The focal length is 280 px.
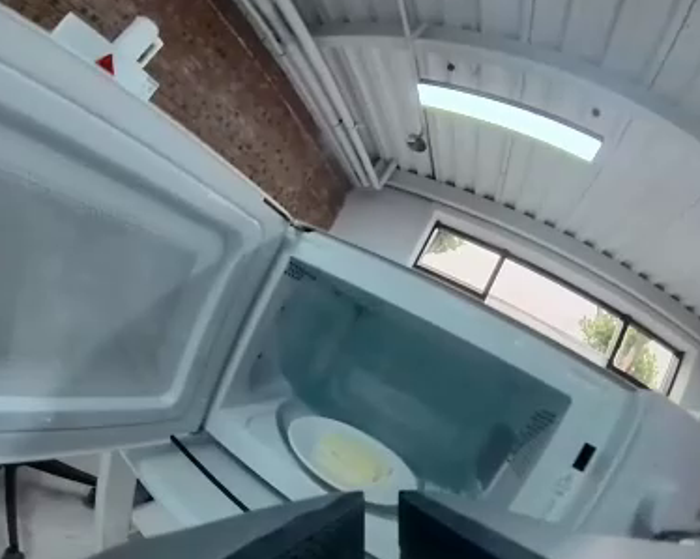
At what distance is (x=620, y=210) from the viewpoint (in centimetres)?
169.9

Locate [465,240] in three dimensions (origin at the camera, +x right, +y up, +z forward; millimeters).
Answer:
(1206, 453, 2901)

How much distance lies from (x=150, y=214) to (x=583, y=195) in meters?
2.71

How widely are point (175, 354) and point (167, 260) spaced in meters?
0.06

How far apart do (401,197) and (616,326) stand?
2710 millimetres

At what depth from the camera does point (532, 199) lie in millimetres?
2332

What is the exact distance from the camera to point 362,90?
230.7 centimetres

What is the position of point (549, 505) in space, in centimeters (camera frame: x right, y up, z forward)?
(13.9, -15.2, 12.4)

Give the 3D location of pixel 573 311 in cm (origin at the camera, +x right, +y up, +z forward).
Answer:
(227.5, -21.9, 236.7)

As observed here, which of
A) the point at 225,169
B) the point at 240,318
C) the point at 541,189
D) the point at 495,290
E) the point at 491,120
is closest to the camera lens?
the point at 225,169

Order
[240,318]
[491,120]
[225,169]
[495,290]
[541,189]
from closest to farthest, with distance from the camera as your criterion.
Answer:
1. [225,169]
2. [240,318]
3. [491,120]
4. [541,189]
5. [495,290]

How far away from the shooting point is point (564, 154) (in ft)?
5.60

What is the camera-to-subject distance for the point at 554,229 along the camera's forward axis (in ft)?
7.95

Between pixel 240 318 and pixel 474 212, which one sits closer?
pixel 240 318

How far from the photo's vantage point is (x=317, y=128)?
99.45 inches

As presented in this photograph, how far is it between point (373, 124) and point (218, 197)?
115.21 inches

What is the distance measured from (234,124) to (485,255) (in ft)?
8.21

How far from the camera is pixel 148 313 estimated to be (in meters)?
0.15

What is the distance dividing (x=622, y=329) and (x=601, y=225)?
119.0 centimetres

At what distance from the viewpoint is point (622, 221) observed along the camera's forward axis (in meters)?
1.76

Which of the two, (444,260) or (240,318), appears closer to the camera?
(240,318)

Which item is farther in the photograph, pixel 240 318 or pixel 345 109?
pixel 345 109

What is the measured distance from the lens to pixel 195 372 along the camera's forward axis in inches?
7.25
